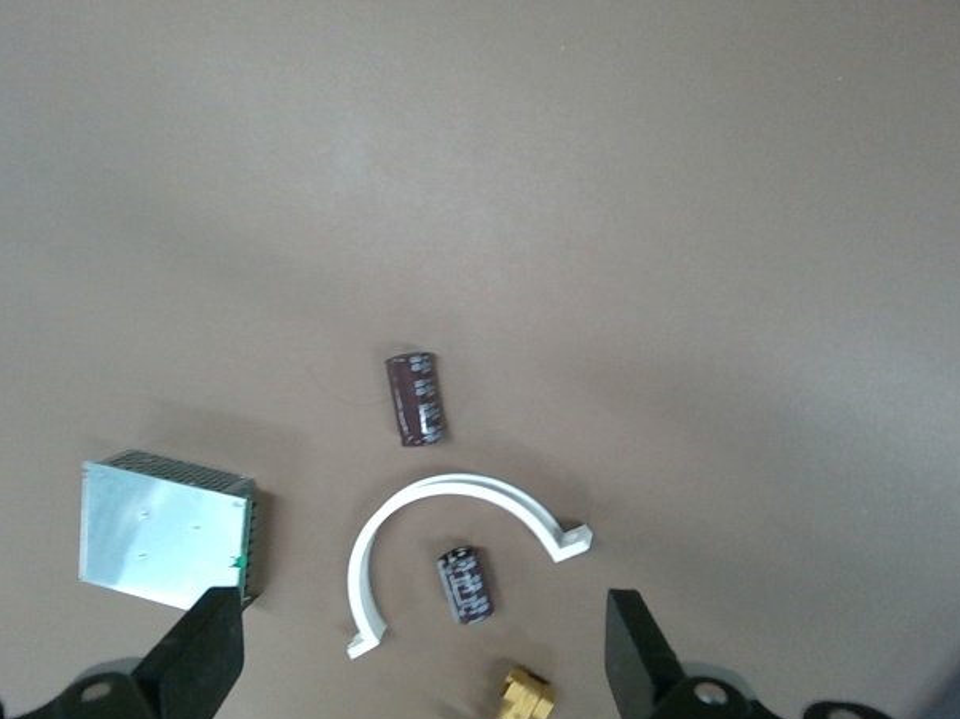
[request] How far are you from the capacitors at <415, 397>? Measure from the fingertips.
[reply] 25.5 centimeters away.
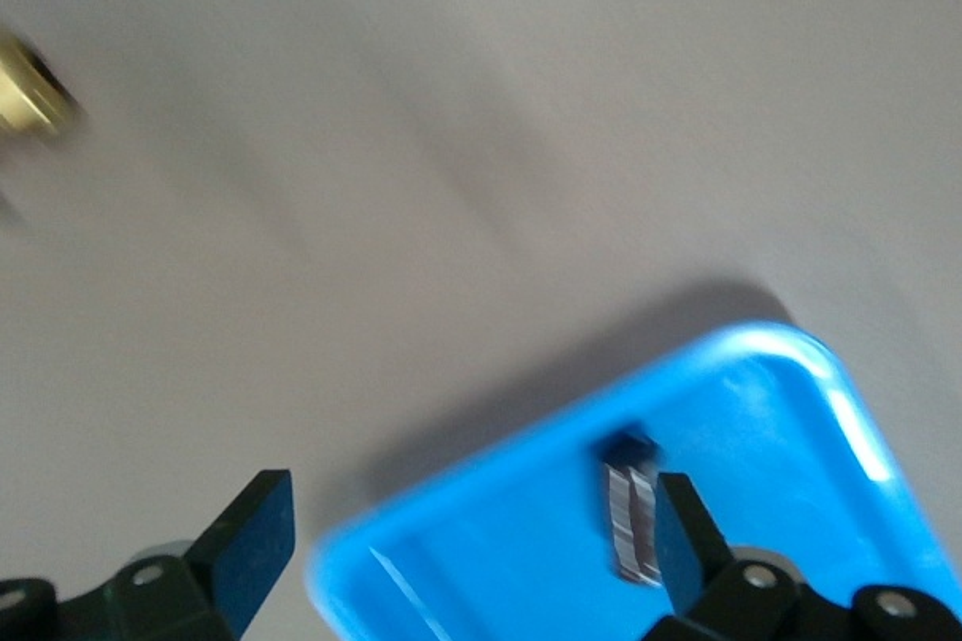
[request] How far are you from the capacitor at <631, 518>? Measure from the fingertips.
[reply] 13.0 centimeters away.
